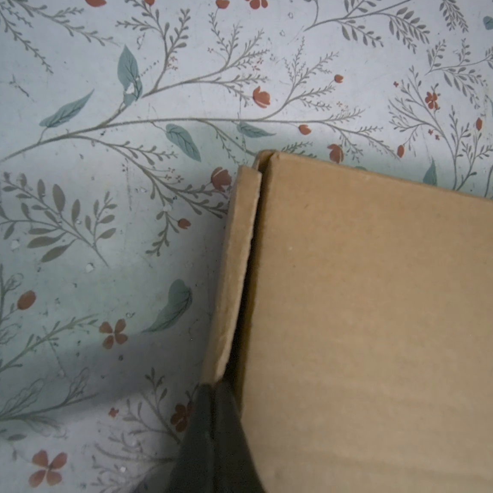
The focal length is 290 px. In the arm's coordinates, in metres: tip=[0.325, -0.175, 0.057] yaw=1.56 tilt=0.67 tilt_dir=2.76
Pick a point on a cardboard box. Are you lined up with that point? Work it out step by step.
Cardboard box: at (425, 363)
Spot straight below the gripper: (182, 365)
Gap right in the picture ≈ 0.085 m
Gap up in the picture ≈ 0.007 m
Picture right, in the arm's axes = (cos(yaw), sin(yaw)) = (cos(1.56), sin(1.56)) = (0.011, 1.000)
Picture up, in the arm's axes = (-sin(yaw), cos(yaw)) = (-1.000, 0.011)
Move = gap right × picture right + gap up × picture up = 0.085 × (0.011, 1.000) + 0.007 × (-1.000, 0.011) = (-0.006, 0.085) m
New position = tip + move = (0.325, -0.175) + (-0.006, 0.085) = (0.319, -0.090) m
Length of the move = √((-0.006)² + 0.085²) = 0.085 m
Lined up (within 0.02 m)? 0.085 ≥ 0.02, so no
